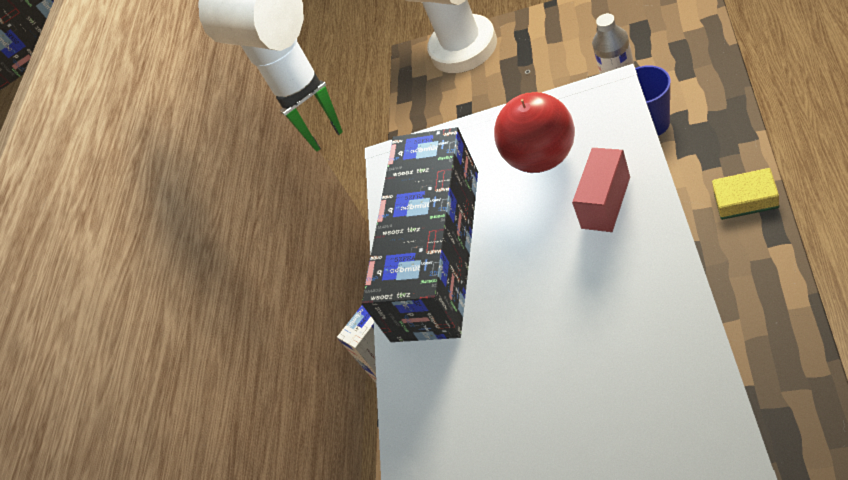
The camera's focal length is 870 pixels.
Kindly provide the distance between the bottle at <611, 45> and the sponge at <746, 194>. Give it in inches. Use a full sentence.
The segment joining the bottle at <611, 45> and the sponge at <746, 194> has a length of 13.8 inches.

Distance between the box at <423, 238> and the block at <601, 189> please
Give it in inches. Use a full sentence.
Going straight from the box at <423, 238> to the block at <601, 189> covers 6.6 inches.

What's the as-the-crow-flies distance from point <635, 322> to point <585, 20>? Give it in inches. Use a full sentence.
The straight-line distance between point <635, 322> and point <585, 20> is 42.1 inches.

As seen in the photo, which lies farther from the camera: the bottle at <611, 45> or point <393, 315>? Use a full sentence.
In this photo, of the bottle at <611, 45> and point <393, 315>, the more distant one is the bottle at <611, 45>.

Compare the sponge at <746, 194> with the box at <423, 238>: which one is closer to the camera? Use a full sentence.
In the depth comparison of the sponge at <746, 194> and the box at <423, 238>, the closer one is the box.

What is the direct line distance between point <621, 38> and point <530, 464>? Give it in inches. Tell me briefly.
Straight-line distance, point <621, 38> to point <530, 464>: 37.5 inches.

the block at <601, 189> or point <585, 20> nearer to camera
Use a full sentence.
Out of the block at <601, 189> and point <585, 20>, closest to the camera is the block at <601, 189>.

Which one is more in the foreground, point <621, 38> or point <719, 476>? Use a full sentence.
Looking at point <621, 38> and point <719, 476>, what sits nearer the lens is point <719, 476>.

